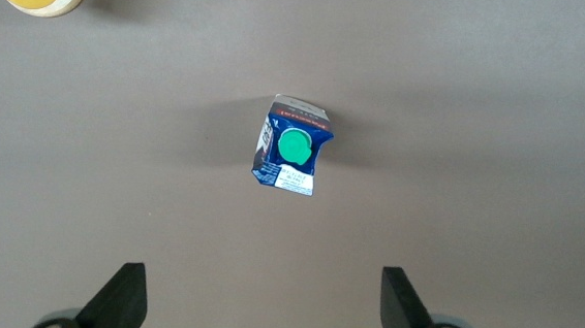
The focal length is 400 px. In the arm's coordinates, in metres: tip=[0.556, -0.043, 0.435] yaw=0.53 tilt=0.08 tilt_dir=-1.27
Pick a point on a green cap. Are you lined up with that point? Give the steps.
Green cap: pixel (294, 145)
Where the gripper would land: (283, 159)
Gap right in the image: about 0.010 m
Gap up in the image: about 0.014 m
Image right, in the arm's axes = (cos(yaw), sin(yaw)) = (cos(0.53), sin(0.53)) = (0.863, 0.506)
Image up, in the arm's axes = (-sin(yaw), cos(yaw)) = (-0.506, 0.863)
Move = gap right * image right + gap up * image up = 0.010 * (0.863, 0.506) + 0.014 * (-0.506, 0.863) = (0.002, 0.017) m
New position = tip + move = (0.556, -0.043) + (0.002, 0.017) = (0.558, -0.026) m
Length of the move = sqrt(0.002^2 + 0.017^2) = 0.017 m
Lined up (within 0.02 m)? 0.017 < 0.02, so yes
